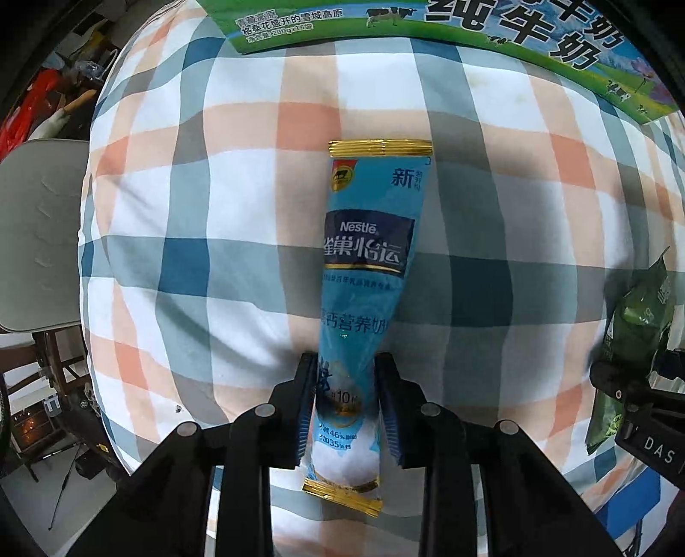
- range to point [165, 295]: 0.111 m.
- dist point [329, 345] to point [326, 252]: 0.033 m.
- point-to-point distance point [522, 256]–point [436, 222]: 0.041 m.
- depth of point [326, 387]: 0.097 m.
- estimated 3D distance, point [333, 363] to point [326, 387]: 0.012 m.
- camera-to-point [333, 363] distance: 0.094 m.
